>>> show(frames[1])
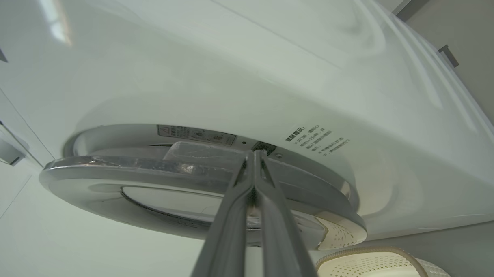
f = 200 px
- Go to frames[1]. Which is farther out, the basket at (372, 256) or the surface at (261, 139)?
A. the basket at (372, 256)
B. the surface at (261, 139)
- A
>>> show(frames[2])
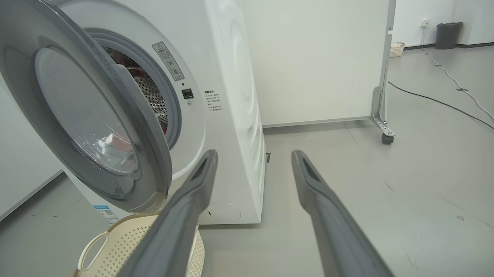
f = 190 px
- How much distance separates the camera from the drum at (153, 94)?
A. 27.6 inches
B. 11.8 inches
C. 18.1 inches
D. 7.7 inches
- C
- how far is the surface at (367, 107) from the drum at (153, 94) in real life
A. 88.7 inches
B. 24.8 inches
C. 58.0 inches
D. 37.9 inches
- D
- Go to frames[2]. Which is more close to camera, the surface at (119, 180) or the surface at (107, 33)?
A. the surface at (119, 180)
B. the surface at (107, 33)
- B
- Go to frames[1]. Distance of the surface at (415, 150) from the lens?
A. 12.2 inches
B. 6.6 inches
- B
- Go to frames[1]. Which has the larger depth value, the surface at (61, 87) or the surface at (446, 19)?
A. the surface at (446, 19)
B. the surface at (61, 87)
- A
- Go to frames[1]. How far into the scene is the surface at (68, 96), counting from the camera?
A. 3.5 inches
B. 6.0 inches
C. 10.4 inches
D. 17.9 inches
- B
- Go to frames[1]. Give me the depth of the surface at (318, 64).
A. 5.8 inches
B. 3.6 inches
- A
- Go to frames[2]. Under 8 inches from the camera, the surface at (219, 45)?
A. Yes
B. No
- B
